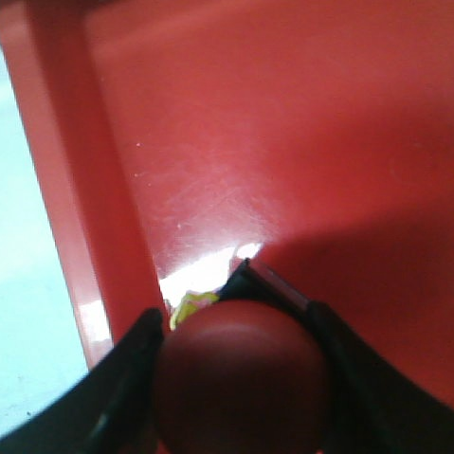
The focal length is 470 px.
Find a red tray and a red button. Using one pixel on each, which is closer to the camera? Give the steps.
Red tray: at (358, 141), depth ≈ 19.1 cm
Red button: at (240, 373), depth ≈ 9.0 cm
Comparison: 9.0 < 19.1
Closer: red button
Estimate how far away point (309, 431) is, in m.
0.089
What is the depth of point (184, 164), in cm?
19.8
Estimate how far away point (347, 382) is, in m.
0.080
